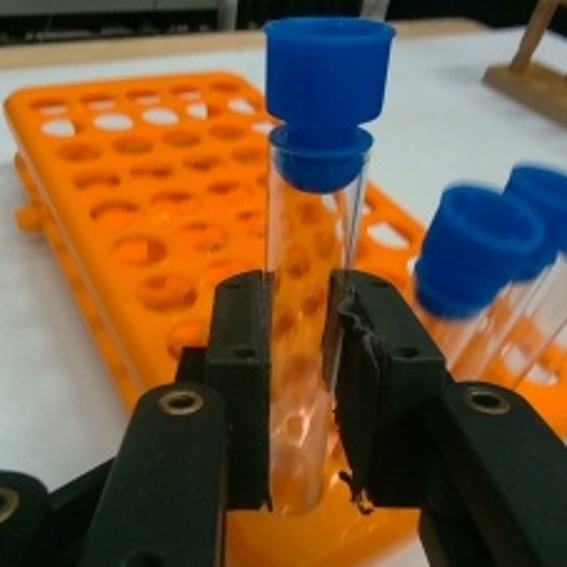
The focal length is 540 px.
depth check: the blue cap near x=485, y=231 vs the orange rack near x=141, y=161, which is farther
The orange rack is farther.

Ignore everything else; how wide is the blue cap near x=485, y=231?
Somewhere near 1.5 cm.

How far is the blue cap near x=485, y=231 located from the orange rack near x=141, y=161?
Around 16.3 cm.

